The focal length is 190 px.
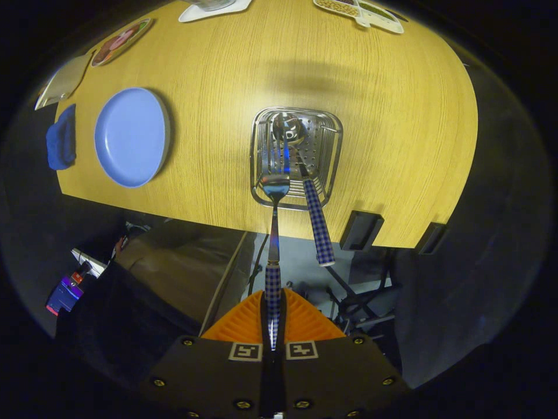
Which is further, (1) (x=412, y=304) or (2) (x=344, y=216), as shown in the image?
(1) (x=412, y=304)

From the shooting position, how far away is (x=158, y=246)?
0.362m

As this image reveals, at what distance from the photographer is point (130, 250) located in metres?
0.323

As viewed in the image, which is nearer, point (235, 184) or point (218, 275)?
point (235, 184)

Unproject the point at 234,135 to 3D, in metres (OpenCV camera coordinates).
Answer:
(-0.062, -0.121, 0.246)

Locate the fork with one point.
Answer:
[274,233]

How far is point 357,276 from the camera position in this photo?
110.4 cm

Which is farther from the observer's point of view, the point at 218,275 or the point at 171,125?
the point at 218,275

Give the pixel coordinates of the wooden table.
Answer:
(224,69)

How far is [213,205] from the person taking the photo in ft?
1.006

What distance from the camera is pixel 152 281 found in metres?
0.253

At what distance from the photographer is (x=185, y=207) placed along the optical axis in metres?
0.314

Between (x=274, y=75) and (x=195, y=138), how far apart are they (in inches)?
6.16

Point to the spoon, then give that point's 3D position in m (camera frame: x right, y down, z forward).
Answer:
[314, 209], at (0.033, 0.000, 0.175)

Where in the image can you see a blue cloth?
(61, 139)

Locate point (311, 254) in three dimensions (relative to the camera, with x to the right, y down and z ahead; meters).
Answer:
(0.207, 0.318, 1.153)

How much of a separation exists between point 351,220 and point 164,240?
409 millimetres

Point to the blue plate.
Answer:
(131, 137)

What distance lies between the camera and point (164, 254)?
13.41 inches

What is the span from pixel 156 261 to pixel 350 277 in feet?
3.881

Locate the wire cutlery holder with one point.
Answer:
(331, 145)

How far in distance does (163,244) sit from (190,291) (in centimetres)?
16.9

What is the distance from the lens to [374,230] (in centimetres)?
27.7
